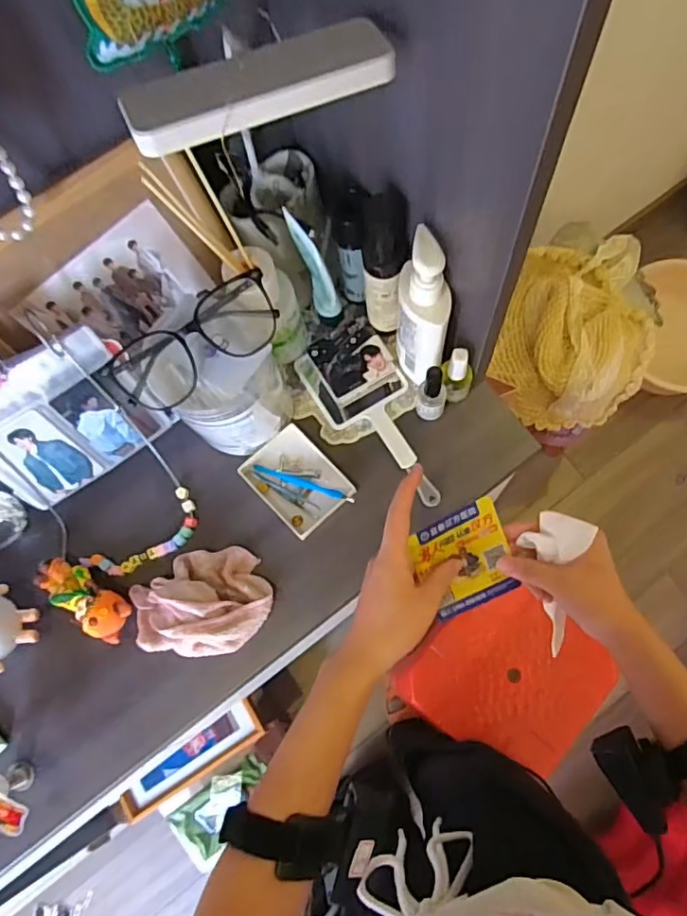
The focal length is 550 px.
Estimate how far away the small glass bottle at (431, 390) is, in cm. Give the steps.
Endpoints: (431, 366), (430, 421)
Real size ≈ 5.2 cm
Size in pixels = √((431 - 430)² + (421 - 366)²) = 55 px
Depth = focal length · real size / size in pixels = 550 · 5.2 / 55 = 52.0 cm
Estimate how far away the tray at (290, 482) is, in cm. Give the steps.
Endpoints: (264, 444), (331, 516)
Real size ≈ 9.6 cm
Size in pixels = √((331 - 264)² + (516 - 444)²) = 98 px
Depth = focal length · real size / size in pixels = 550 · 9.6 / 98 = 53.9 cm
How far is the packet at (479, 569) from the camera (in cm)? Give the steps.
Endpoints: (416, 578), (507, 537)
Real size ≈ 7.8 cm
Size in pixels = √((507 - 416)² + (578 - 537)²) = 100 px
Depth = focal length · real size / size in pixels = 550 · 7.8 / 100 = 42.9 cm
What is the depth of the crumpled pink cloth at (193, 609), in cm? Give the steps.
Endpoints: (129, 599), (274, 599)
Real size ≈ 13.2 cm
Size in pixels = 274 - 129 = 145 px
Depth = focal length · real size / size in pixels = 550 · 13.2 / 145 = 50.1 cm
